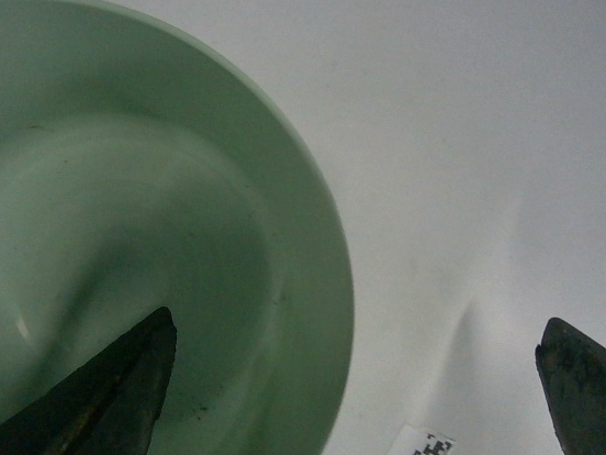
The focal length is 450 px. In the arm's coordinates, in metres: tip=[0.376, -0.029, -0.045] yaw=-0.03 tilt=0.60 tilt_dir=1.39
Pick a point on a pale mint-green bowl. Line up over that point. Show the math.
Pale mint-green bowl: pixel (136, 180)
Going straight down, the gripper lands at: (355, 328)
Error right in the picture ≈ -0.056 m
Error up in the picture ≈ 0.036 m
Picture right, in the arm's axes = (cos(yaw), sin(yaw)) = (cos(-0.03), sin(-0.03)) = (1.000, -0.030)
Picture up, in the arm's axes = (-sin(yaw), cos(yaw)) = (0.030, 1.000)
Move = error right × picture right + error up × picture up = -0.056 × (1.000, -0.030) + 0.036 × (0.030, 1.000) = (-0.055, 0.038) m
Target = tip + move = (0.376, -0.029) + (-0.055, 0.038) = (0.321, 0.009) m
Length of the move = √((-0.055)² + 0.038²) = 0.067 m
Lined up to begin with (within 0.02 m)? 0.067 ≥ 0.02, so no
